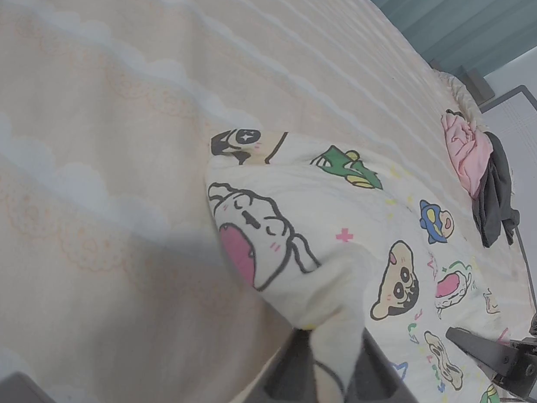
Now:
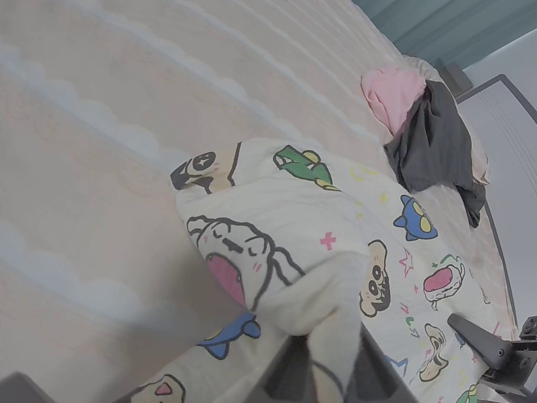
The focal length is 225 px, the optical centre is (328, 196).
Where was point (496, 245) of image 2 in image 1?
[521, 250]
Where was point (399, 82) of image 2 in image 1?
[478, 154]
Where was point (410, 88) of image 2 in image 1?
[483, 156]
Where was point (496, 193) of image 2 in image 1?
[520, 203]
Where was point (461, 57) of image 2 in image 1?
[481, 64]
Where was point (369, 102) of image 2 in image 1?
[459, 175]
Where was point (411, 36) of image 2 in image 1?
[438, 46]
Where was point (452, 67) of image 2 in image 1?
[473, 75]
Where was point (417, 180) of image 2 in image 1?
[491, 236]
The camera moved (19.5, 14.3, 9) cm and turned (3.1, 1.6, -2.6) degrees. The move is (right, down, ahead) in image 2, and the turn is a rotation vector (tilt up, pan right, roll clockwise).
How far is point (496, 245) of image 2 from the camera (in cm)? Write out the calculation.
Match in image 1: (521, 250)
Lens distortion: too large to triangulate
Depth ≈ 78.9 cm
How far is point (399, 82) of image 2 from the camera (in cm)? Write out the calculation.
Match in image 1: (478, 154)
Lens distortion: too large to triangulate
Depth ≈ 36.0 cm
